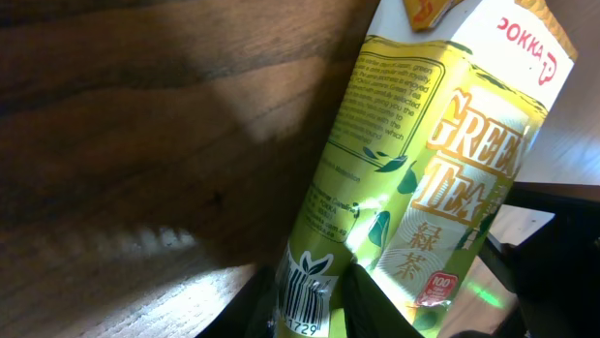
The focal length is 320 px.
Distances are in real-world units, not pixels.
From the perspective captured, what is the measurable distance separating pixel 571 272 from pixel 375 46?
156 mm

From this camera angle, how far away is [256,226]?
100mm

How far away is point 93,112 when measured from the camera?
65 mm

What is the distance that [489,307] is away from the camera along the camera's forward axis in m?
0.307

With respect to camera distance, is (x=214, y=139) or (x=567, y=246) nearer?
(x=214, y=139)

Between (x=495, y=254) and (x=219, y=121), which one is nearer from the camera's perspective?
(x=219, y=121)

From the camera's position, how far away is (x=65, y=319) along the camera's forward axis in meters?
0.076

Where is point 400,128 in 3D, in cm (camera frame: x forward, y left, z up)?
(8.2, -2.6, 1.1)

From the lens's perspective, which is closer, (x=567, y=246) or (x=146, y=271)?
(x=146, y=271)

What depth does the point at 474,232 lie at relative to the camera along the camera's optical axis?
10.4 cm

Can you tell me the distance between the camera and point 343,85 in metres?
0.100

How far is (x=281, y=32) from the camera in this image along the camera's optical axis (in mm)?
82

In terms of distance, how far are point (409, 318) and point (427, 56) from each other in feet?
0.281

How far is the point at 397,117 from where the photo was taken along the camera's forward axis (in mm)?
82

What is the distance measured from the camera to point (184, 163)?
0.080 m

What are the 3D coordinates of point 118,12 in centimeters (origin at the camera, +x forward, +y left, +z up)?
(6.1, 3.5, 3.0)

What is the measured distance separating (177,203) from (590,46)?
0.288m

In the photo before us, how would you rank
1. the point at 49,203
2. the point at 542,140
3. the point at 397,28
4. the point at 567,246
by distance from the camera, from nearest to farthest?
the point at 49,203 → the point at 397,28 → the point at 567,246 → the point at 542,140

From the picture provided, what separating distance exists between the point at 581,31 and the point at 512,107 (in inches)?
6.85

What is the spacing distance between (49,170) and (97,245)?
0.068 feet

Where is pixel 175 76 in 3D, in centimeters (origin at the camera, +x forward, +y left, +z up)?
(7.1, 2.8, 2.1)

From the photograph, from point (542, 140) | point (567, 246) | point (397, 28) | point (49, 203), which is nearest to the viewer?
point (49, 203)
